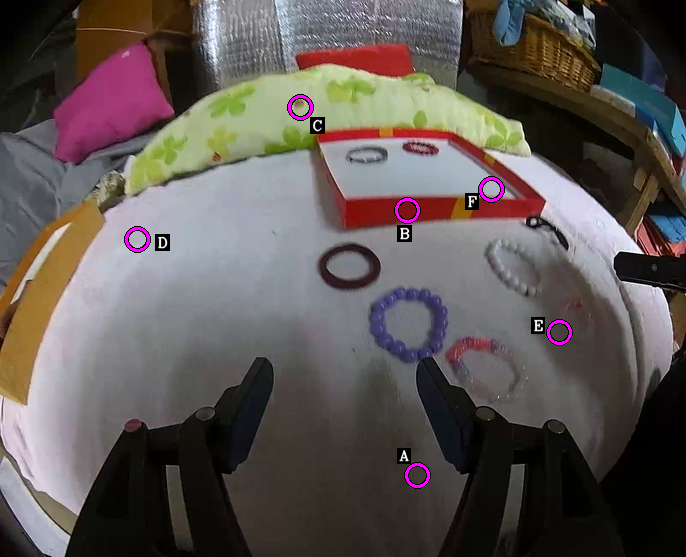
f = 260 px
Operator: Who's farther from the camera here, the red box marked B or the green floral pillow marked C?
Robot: green floral pillow
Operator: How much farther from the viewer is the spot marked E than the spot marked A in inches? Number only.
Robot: 1.9
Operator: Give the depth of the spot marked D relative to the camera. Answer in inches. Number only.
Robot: 10.4
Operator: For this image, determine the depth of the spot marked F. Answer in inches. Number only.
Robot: 12.1
